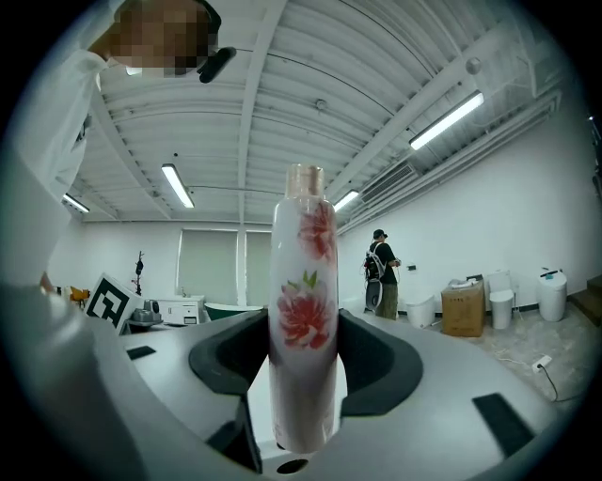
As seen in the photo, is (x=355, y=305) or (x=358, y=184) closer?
(x=358, y=184)

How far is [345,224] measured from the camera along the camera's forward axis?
4.105 metres

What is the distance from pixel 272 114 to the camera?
134.1 centimetres

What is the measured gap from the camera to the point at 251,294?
3.591m

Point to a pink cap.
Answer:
[305, 180]

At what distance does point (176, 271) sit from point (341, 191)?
4.527 metres

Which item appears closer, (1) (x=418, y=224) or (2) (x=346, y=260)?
(1) (x=418, y=224)

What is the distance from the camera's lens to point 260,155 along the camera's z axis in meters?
1.952

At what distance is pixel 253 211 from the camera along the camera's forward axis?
11.963 feet

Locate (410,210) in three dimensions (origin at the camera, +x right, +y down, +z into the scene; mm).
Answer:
(2413, -675, 2708)

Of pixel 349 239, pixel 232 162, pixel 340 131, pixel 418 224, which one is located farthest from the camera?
pixel 349 239

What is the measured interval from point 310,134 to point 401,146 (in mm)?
1505

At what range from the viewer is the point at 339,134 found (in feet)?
5.546

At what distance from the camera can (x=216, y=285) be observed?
10.614 ft

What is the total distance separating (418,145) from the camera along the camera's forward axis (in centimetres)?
134.7

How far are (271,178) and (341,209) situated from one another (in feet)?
7.237

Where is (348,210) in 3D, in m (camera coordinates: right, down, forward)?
(1.332, -0.882, 4.010)

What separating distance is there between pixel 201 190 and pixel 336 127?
2699mm
